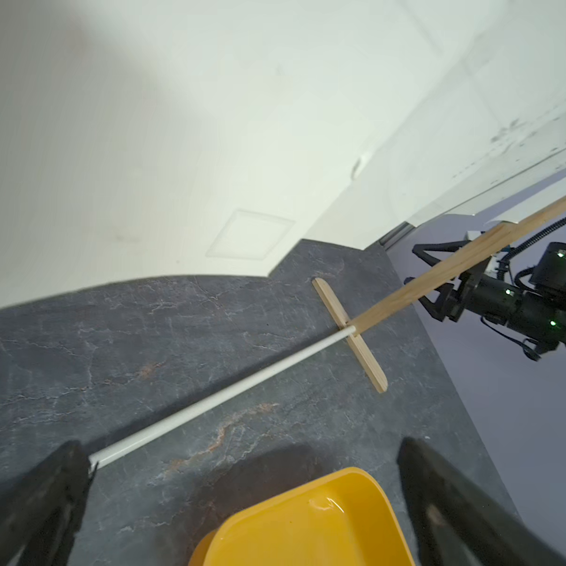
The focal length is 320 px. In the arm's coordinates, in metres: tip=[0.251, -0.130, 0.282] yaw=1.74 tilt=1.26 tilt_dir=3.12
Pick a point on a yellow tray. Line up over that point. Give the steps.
Yellow tray: at (328, 521)
Spot straight below the gripper: (78, 541)
Offset right in the image ≈ 0.277 m
Offset up in the image ≈ 0.028 m
Image right, in the arm's axes = (cos(yaw), sin(yaw)) = (cos(1.74), sin(1.74)) = (-0.168, 0.986)
Image up, in the arm's axes = (-sin(yaw), cos(yaw)) = (-0.986, -0.168)
Move = offset right * image right + offset up * image up = 0.277 * (-0.168, 0.986) + 0.028 * (-0.986, -0.168) = (-0.074, 0.268) m
Goal = tip + move = (0.251, -0.130) + (-0.074, 0.268) = (0.177, 0.138) m
Length of the move = sqrt((-0.074)^2 + 0.268^2) = 0.278 m
Lined up already (within 0.02 m)? 0.278 >= 0.02, so no
